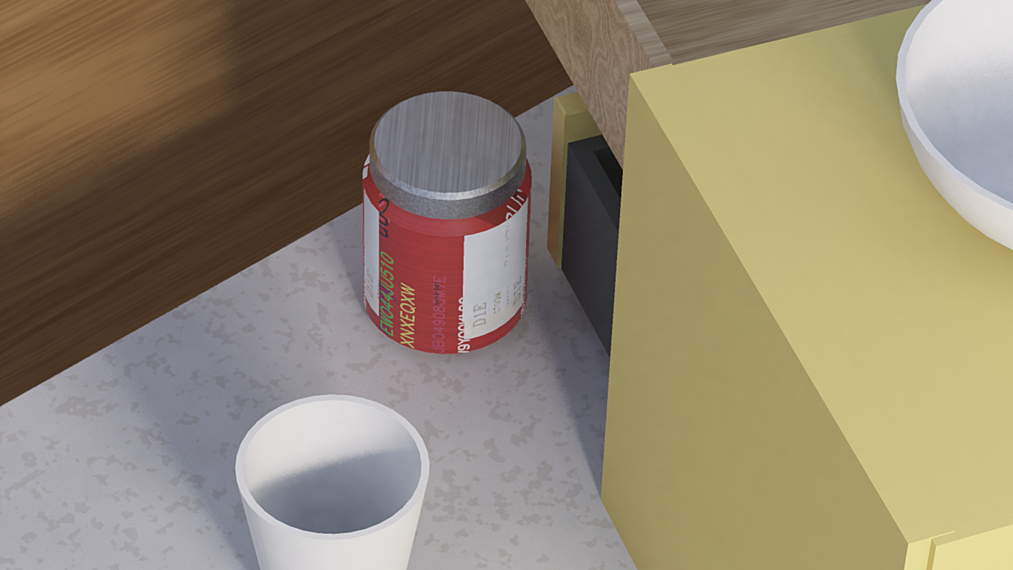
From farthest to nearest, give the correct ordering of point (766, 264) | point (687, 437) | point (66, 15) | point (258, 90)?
point (258, 90) → point (66, 15) → point (687, 437) → point (766, 264)

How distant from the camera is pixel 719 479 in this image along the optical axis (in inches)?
52.59

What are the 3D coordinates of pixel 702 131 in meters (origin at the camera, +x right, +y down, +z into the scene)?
(0.070, -0.055, 1.300)

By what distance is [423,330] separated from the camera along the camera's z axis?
5.009ft

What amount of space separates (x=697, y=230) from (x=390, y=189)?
0.226 metres

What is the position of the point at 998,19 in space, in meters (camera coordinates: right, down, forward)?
(0.175, -0.094, 1.299)

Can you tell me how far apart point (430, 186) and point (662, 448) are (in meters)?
0.160

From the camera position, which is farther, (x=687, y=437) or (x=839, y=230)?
(x=687, y=437)

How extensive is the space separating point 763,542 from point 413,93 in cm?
60.3

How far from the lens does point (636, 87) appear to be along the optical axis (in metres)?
1.317

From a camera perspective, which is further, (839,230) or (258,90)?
(258,90)

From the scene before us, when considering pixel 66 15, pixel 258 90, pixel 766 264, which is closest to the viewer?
pixel 766 264

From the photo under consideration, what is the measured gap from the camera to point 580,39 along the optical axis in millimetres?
1455

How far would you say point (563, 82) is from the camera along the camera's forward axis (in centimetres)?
194.6

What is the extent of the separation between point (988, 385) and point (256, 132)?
2.130 feet

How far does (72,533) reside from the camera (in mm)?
1469

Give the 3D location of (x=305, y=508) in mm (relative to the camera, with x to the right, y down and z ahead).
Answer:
(-80, 89, 1449)

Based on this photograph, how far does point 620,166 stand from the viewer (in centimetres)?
151.4

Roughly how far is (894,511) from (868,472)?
0.71 inches

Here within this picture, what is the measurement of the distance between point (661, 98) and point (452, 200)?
0.183 metres

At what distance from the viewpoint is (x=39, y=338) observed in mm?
1771

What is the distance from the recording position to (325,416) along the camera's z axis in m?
1.424

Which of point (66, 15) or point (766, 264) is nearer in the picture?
point (766, 264)
